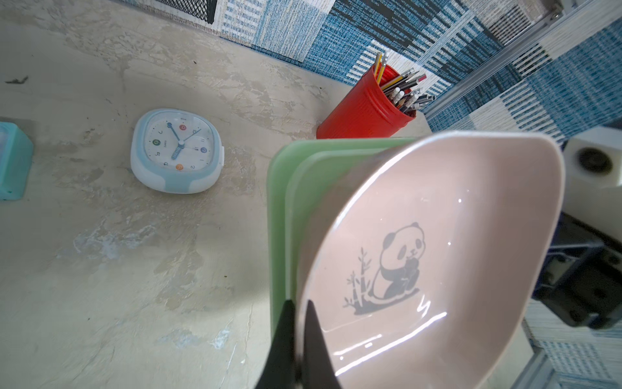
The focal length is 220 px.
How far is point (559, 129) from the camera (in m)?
0.58
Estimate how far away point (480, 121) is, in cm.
72.6
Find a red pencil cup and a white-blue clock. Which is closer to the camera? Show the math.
Red pencil cup: at (366, 116), depth ≈ 35.3 cm
White-blue clock: at (178, 150), depth ≈ 25.7 cm
Depths: 25.7 < 35.3
Closer to the camera: white-blue clock
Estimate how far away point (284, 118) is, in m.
0.42
